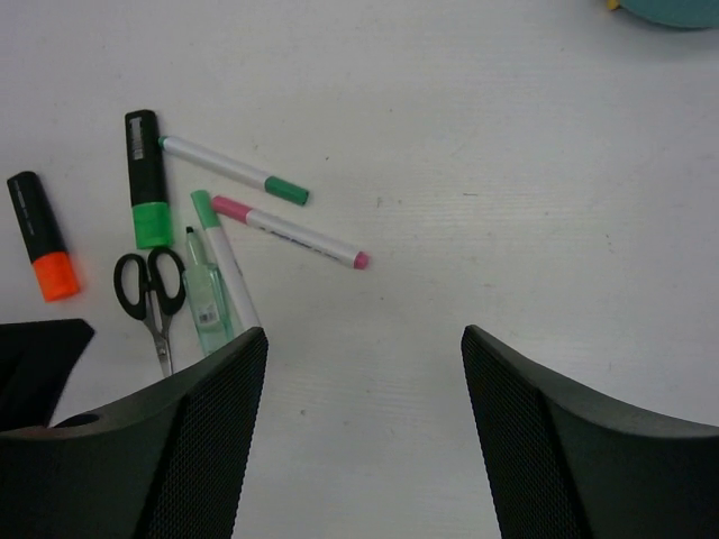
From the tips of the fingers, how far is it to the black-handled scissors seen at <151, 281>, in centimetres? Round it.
25 cm
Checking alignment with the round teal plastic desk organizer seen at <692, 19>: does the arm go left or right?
Right
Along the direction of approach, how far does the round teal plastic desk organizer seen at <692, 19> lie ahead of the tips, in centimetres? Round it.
20 cm
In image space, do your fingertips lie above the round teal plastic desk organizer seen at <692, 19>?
No
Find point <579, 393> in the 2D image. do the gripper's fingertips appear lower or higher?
Higher
